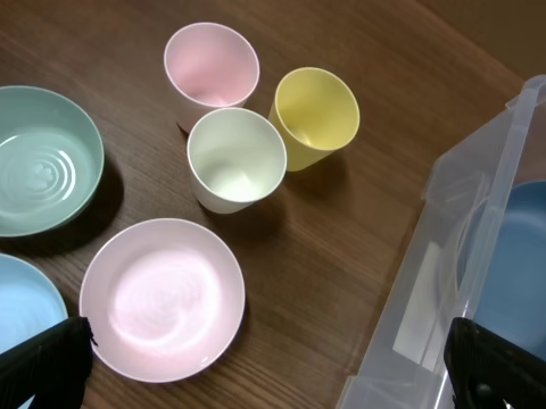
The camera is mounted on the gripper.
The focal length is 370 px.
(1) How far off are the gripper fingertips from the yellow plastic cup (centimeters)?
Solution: Around 29.8 cm.
